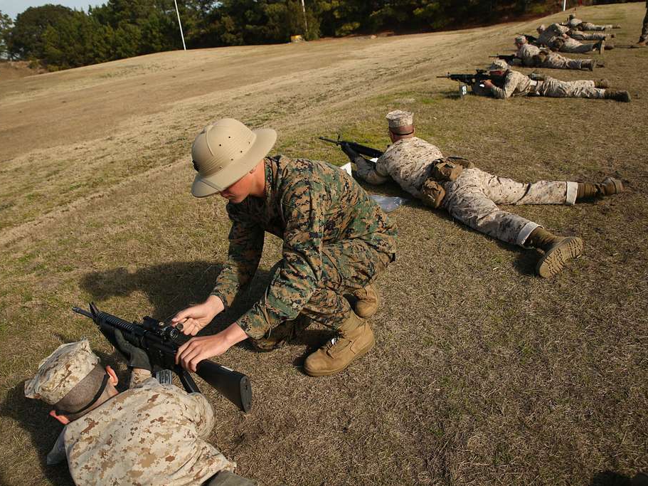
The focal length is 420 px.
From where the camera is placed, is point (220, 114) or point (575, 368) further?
point (220, 114)

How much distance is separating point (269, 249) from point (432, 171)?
2.37 m

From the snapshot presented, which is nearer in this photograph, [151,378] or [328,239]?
[151,378]

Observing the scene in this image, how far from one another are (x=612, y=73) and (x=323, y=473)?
14.5 meters

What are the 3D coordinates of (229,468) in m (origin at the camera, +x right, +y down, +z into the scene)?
(-0.56, 1.34, 2.50)

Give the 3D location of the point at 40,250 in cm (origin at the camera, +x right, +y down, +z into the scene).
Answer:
(-405, 11, 600)

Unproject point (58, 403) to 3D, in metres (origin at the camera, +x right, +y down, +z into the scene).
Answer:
(-1.62, 0.98, 2.56)

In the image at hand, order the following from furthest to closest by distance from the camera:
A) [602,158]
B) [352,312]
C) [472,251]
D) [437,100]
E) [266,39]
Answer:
[266,39] → [437,100] → [602,158] → [472,251] → [352,312]

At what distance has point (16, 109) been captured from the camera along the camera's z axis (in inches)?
918

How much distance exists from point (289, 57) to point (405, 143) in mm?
32125

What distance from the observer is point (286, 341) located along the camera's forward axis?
370 cm

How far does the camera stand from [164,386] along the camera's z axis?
2641 mm

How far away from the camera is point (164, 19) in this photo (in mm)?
66888

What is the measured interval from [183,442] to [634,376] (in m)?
2.94

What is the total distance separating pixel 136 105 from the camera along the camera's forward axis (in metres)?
19.6

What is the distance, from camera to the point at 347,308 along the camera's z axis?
3318mm

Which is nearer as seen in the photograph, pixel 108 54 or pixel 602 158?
pixel 602 158

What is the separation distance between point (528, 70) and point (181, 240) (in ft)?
44.6

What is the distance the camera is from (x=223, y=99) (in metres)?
18.3

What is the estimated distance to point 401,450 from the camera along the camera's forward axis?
266cm

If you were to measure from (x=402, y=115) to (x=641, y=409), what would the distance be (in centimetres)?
440

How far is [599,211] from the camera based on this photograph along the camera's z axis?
5106 mm

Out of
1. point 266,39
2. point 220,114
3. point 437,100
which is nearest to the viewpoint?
point 437,100
